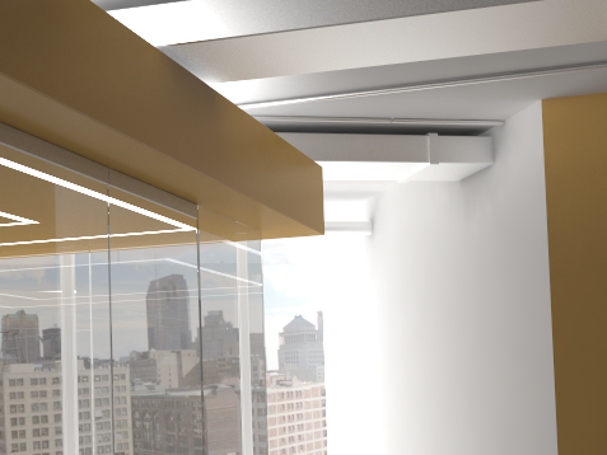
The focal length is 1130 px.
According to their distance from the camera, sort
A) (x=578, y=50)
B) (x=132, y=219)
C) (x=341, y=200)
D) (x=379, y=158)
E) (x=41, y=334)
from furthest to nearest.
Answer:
1. (x=341, y=200)
2. (x=379, y=158)
3. (x=578, y=50)
4. (x=132, y=219)
5. (x=41, y=334)

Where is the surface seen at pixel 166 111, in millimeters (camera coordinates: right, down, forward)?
(-917, -771, 7570)

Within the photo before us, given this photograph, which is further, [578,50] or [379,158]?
[379,158]

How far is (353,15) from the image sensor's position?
7352 mm

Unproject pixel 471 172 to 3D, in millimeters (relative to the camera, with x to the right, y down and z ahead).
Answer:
(1876, -609, 12858)

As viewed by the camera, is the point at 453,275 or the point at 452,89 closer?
the point at 452,89

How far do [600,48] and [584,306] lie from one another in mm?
2569

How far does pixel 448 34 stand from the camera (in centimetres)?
765

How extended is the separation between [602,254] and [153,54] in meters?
5.42

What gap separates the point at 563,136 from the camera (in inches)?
443

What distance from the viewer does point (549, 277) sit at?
36.5ft

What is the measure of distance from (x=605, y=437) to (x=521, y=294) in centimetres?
174

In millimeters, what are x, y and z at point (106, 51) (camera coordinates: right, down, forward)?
(-1166, -1036, 6728)

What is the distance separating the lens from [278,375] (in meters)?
18.5

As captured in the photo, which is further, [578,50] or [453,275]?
[453,275]

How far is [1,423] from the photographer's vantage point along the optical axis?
616 centimetres

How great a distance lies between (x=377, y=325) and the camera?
16.2m

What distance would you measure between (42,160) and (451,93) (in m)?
5.14

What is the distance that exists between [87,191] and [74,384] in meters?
1.30

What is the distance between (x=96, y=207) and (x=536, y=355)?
18.0 ft

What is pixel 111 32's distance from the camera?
6819 millimetres

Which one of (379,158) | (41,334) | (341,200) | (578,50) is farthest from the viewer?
(341,200)

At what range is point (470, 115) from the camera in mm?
11870
